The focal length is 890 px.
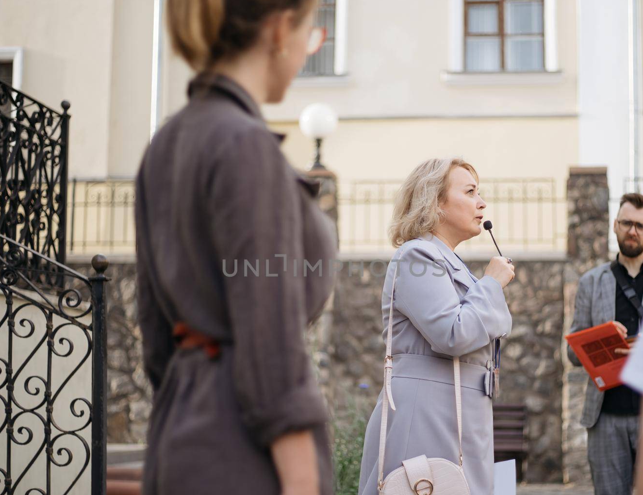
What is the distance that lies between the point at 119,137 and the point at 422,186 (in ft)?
35.8

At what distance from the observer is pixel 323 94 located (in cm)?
1378

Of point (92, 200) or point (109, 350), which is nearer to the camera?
point (109, 350)

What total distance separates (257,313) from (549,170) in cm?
1238

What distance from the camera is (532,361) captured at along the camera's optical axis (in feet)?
34.3

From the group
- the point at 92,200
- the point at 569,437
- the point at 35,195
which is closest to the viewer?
the point at 35,195

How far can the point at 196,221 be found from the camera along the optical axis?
1503mm

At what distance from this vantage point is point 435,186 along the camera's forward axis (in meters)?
3.40

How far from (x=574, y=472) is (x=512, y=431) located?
80 centimetres

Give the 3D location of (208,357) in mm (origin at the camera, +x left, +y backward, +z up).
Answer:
(190, -1491, -184)

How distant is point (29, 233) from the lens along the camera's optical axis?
695cm

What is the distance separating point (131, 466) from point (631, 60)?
368 inches

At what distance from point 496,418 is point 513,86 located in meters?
5.60

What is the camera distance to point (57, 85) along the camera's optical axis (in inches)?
541

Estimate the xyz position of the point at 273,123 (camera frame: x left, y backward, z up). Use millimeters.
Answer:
(733, -13637, 1900)

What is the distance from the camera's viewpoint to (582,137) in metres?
13.1

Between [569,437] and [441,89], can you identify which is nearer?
[569,437]

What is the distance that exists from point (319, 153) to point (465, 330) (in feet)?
27.1

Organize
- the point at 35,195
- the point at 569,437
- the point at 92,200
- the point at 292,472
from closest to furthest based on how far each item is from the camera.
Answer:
the point at 292,472 < the point at 35,195 < the point at 569,437 < the point at 92,200

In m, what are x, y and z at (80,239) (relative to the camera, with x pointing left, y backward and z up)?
(3.66, -13.57, 0.11)

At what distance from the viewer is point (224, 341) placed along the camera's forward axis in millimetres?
1488

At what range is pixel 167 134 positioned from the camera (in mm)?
1612

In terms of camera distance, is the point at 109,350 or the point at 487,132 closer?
the point at 109,350
